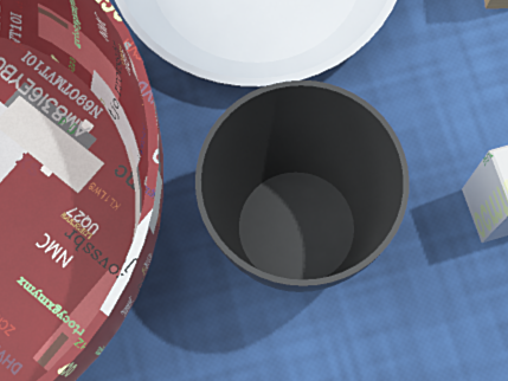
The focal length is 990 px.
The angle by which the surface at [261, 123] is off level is 82°.
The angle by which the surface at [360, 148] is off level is 82°.
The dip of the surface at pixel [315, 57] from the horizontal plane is 50°.
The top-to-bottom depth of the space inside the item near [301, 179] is 5.7 centimetres.
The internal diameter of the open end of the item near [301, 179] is 5.6 centimetres.
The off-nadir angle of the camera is 15°.
